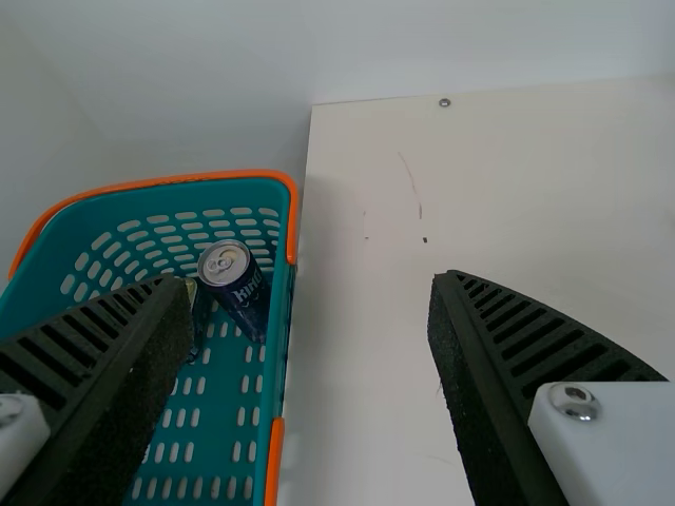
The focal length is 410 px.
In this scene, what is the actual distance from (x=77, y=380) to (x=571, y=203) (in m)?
0.44

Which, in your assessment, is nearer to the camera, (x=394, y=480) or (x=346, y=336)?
(x=394, y=480)

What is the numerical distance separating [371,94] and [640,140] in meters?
0.31

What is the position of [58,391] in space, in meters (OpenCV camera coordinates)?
(-0.050, 0.026, 0.073)

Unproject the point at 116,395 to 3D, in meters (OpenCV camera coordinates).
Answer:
(-0.041, 0.028, 0.076)

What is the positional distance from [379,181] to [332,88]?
0.15 m

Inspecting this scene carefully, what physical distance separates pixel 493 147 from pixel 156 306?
1.449 ft

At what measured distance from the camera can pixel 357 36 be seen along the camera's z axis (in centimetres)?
46.7

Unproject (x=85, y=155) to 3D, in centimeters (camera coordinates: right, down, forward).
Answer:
(-35.4, -12.9, 57.4)

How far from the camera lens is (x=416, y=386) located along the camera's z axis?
1.095ft

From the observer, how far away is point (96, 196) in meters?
0.45

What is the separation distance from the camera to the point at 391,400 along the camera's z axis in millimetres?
331

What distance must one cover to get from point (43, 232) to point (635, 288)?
55.7 centimetres

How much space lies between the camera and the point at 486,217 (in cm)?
41.2

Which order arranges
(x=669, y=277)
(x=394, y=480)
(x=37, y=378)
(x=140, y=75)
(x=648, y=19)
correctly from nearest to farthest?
(x=37, y=378), (x=394, y=480), (x=669, y=277), (x=648, y=19), (x=140, y=75)

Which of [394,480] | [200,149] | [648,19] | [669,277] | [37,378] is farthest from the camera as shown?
[200,149]

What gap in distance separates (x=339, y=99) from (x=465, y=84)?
16.0cm

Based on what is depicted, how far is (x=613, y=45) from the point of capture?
1.518 ft

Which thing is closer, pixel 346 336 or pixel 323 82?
pixel 346 336

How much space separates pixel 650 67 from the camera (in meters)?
0.48

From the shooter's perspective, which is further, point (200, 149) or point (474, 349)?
point (200, 149)

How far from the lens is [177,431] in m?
0.48

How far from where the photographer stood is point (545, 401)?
0.07 metres
